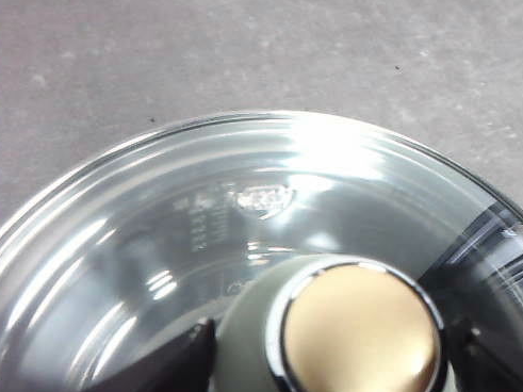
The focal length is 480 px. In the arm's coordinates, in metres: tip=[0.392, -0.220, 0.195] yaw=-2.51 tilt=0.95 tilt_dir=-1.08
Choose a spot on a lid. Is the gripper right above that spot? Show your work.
Lid: at (142, 243)
Spot straight below the gripper: (333, 333)
Gap right in the picture ≈ -0.068 m
Gap up in the picture ≈ 0.056 m
Picture right, in the arm's axes = (cos(yaw), sin(yaw)) = (cos(-2.51), sin(-2.51)) = (-0.807, -0.590)
Picture up, in the arm's axes = (-sin(yaw), cos(yaw)) = (0.590, -0.807)
Move = gap right × picture right + gap up × picture up = -0.068 × (-0.807, -0.590) + 0.056 × (0.590, -0.807) = (0.088, -0.005) m
Target = tip + move = (0.392, -0.220) + (0.088, -0.005) = (0.480, -0.225) m
Length of the move = √(0.088² + (-0.005)²) = 0.088 m
Lined up (within 0.02 m)? 0.088 ≥ 0.02, so no
